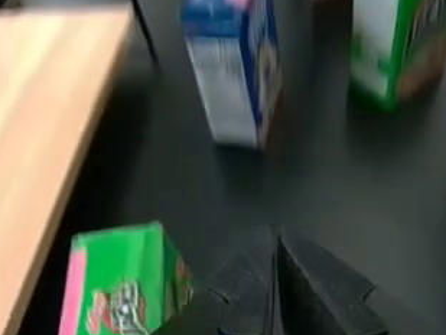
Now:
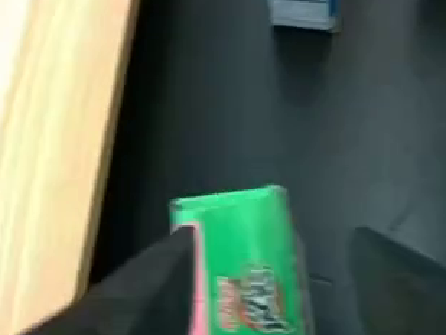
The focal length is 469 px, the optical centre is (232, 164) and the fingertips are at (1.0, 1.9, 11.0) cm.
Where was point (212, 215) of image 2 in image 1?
[99, 243]
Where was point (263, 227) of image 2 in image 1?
[142, 253]
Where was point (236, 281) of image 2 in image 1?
[109, 294]
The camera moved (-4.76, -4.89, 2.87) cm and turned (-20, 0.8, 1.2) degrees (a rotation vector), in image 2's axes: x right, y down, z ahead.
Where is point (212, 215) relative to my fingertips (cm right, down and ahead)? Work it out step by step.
Match in image 1: (99, 243)
Lens distortion: small
Without the rotation = (99, 243) rotated by (20, -0.8, -1.2) degrees = (92, 80)
Shift in y = 80 - 215 = -135 px
Pixels from centre = 80 - 164 = -84 px
Depth = (focal length * move down - pixels from centre * move ahead) / shift = (469 * (-4.89) - (-84) * 2.87) / (-135) = (-2293.41 - (-241.08)) / (-135) = -2052.33 / (-135) = 15.2 cm
Right of the camera = (x - centre x) * depth / focal length = (212 - 232) * 15.2 / 469 = -0.6 cm
Down from the camera = (y - centre y) * depth / focal length = (215 - 164) * 15.2 / 469 = 1.7 cm
From the fingertips = (right, down, depth) - fingertips = (-0.6, 1.7, 15.2) - (1.0, 1.9, 11.0) = (-1.6, -0.2, 4.2) cm
Between the fingers? no
